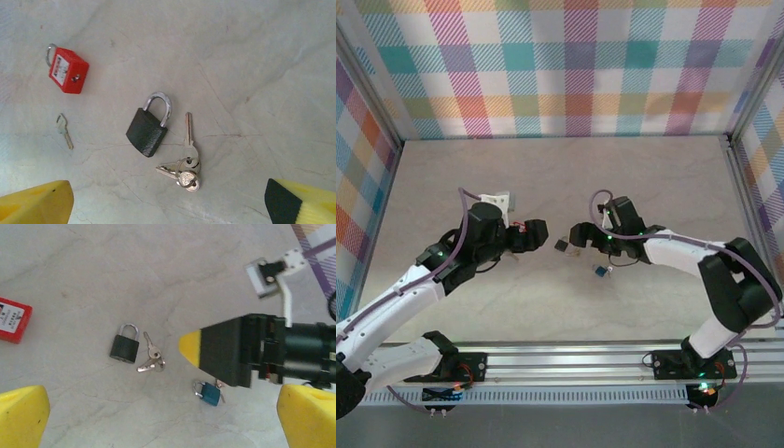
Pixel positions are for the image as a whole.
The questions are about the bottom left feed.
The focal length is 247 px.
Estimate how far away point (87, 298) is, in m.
0.32
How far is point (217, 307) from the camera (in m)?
0.42
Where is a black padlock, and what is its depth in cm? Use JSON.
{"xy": [124, 348], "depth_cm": 30.1}
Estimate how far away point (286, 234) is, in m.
0.64
